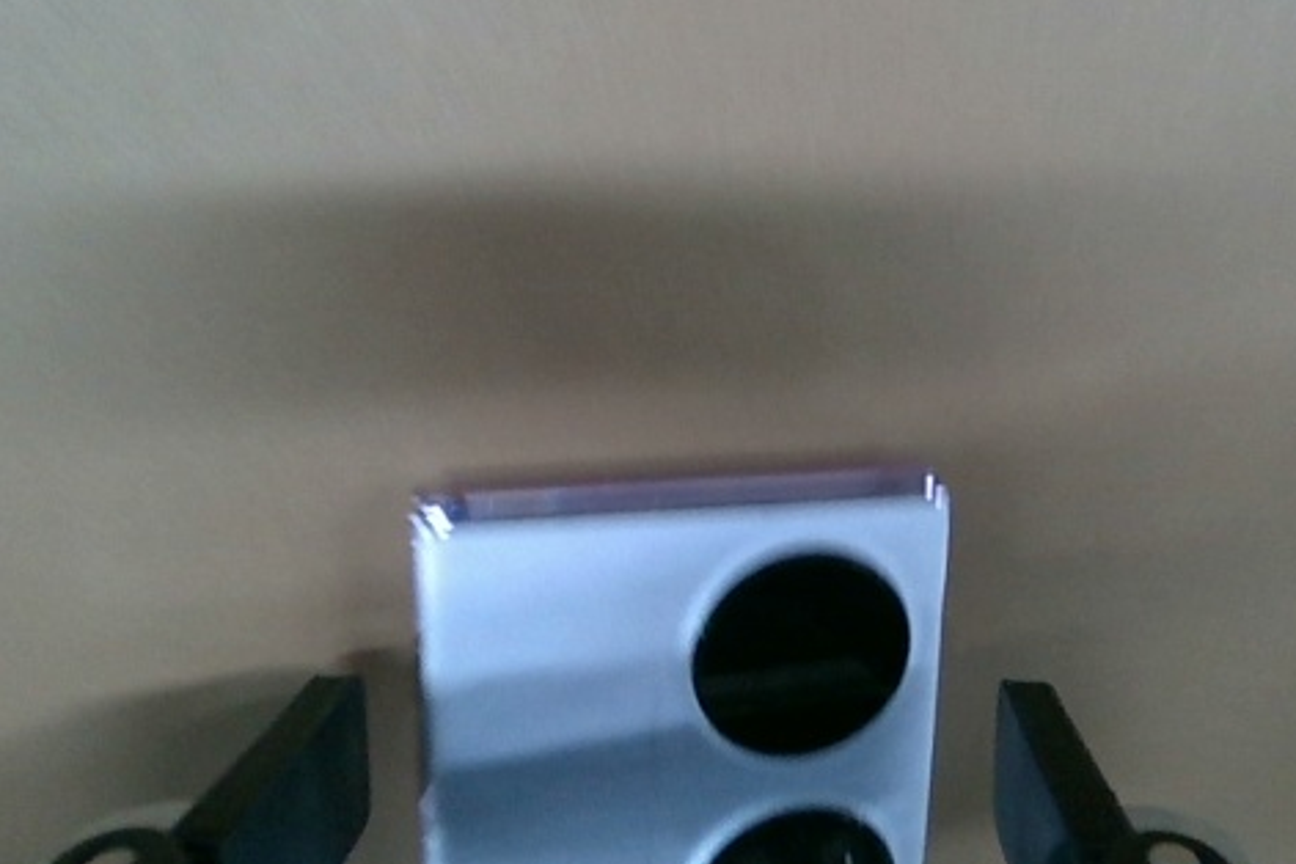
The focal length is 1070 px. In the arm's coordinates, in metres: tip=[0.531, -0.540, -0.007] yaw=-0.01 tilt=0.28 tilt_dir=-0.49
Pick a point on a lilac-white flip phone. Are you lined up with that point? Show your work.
Lilac-white flip phone: at (565, 648)
Spot straight below the gripper: (684, 704)
Offset right in the image ≈ -0.018 m
Offset up in the image ≈ 0.019 m
Image right, in the arm's axes = (cos(yaw), sin(yaw)) = (cos(-0.01), sin(-0.01)) = (1.000, -0.010)
Image up, in the arm's axes = (-sin(yaw), cos(yaw)) = (0.010, 1.000)
Move = offset right × image right + offset up × image up = -0.018 × (1.000, -0.010) + 0.019 × (0.010, 1.000) = (-0.018, 0.019) m
New position = tip + move = (0.531, -0.540) + (-0.018, 0.019) = (0.513, -0.521) m
Length of the move = √((-0.018)² + 0.019²) = 0.026 m
Lined up (within 0.02 m)? 0.026 ≥ 0.02, so no
